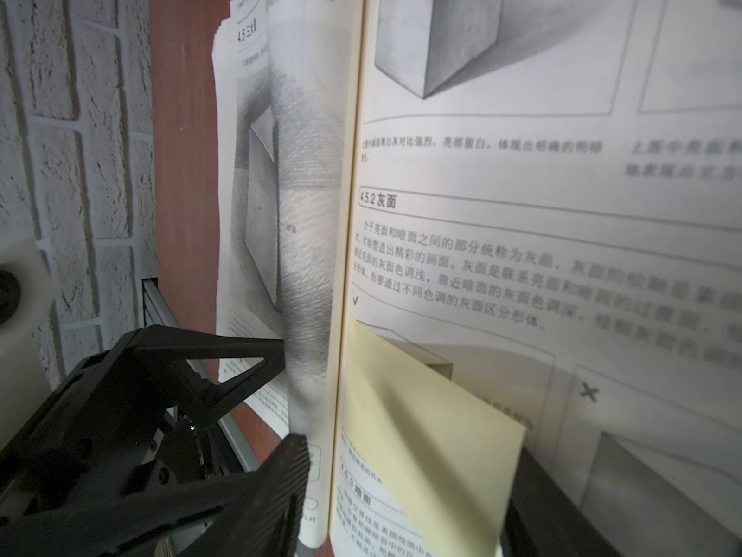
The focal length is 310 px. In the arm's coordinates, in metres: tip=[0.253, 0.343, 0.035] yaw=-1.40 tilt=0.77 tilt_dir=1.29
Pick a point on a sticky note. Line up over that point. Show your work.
Sticky note: pixel (398, 412)
Where the gripper would land: (421, 436)
Offset right in the image ≈ -0.012 m
Offset up in the image ≈ 0.001 m
Image right, in the arm's axes = (cos(yaw), sin(yaw)) = (cos(-1.40), sin(-1.40)) = (0.170, -0.985)
Image up, in the arm's axes = (-sin(yaw), cos(yaw)) = (0.985, 0.170)
Move = offset right · image right + offset up · image up = -0.012 · (0.170, -0.985) + 0.001 · (0.985, 0.170) = (-0.001, 0.012) m
New position = tip + move = (0.253, 0.343) + (-0.001, 0.012) = (0.252, 0.355) m
Length of the move = √((-0.001)² + 0.012²) = 0.012 m
Already lined up (within 0.02 m)? 0.012 < 0.02, so yes
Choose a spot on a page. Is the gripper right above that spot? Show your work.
Page: pixel (605, 225)
Where the gripper would land: (421, 436)
Offset right in the image ≈ 0.043 m
Offset up in the image ≈ 0.064 m
Image right, in the arm's axes = (cos(yaw), sin(yaw)) = (cos(-1.40), sin(-1.40)) = (0.170, -0.985)
Image up, in the arm's axes = (-sin(yaw), cos(yaw)) = (0.985, 0.170)
Move = offset right · image right + offset up · image up = 0.043 · (0.170, -0.985) + 0.064 · (0.985, 0.170) = (0.070, -0.031) m
New position = tip + move = (0.253, 0.343) + (0.070, -0.031) = (0.323, 0.312) m
Length of the move = √(0.070² + (-0.031)²) = 0.077 m
Lined up (within 0.02 m)? 0.077 ≥ 0.02, so no
